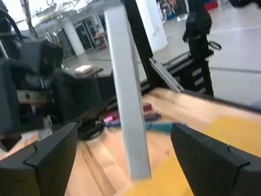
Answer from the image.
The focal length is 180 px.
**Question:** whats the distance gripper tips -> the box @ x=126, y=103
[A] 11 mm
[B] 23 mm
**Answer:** [B]

